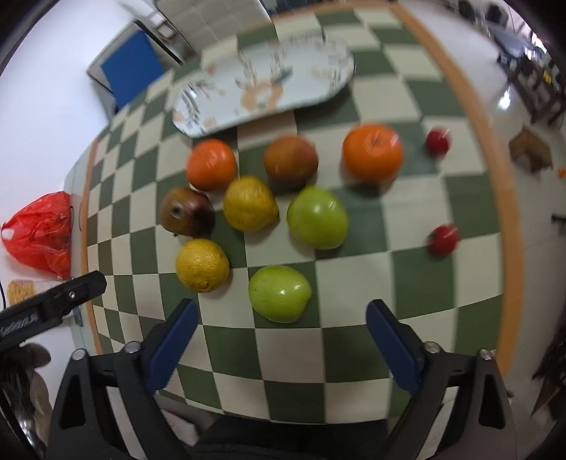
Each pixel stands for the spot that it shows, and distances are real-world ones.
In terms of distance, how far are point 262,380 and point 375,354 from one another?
157 mm

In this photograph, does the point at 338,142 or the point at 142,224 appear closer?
the point at 338,142

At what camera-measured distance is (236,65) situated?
0.269 metres

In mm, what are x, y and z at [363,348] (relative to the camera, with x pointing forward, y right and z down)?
(222, 98, 127)

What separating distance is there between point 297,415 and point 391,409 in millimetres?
136

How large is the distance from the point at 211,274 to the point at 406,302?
0.225 metres

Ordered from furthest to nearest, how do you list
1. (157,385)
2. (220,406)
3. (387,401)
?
(220,406) → (387,401) → (157,385)

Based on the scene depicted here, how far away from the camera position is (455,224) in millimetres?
193

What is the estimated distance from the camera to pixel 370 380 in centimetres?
21.7

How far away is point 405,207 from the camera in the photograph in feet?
0.698

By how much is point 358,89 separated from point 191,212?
0.881 feet

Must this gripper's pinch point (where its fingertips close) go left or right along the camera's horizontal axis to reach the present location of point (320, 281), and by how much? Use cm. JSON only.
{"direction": "right", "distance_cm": 4.3}

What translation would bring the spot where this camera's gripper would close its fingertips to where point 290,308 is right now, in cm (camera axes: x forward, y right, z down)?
(8.9, 0.8, 3.4)

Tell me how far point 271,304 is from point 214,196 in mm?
164

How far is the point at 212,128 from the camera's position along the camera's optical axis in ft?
0.910

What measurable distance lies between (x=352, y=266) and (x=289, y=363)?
0.484ft

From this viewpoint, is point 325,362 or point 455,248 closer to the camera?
point 455,248

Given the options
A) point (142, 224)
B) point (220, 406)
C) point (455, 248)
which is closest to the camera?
point (455, 248)

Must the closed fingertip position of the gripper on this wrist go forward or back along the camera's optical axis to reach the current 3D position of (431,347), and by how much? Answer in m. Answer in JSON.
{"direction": "back", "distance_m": 0.066}

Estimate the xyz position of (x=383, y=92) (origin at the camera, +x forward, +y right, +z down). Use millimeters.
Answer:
(218, 137, -196)

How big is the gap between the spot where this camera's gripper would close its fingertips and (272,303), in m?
0.095

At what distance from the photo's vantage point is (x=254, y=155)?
0.878ft

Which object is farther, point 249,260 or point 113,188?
point 113,188

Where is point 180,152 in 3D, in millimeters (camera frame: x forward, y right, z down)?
(309, -164, -143)

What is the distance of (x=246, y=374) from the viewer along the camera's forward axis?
10.50 inches

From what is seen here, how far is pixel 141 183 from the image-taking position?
1.111 feet

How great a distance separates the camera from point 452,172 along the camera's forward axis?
7.59 inches
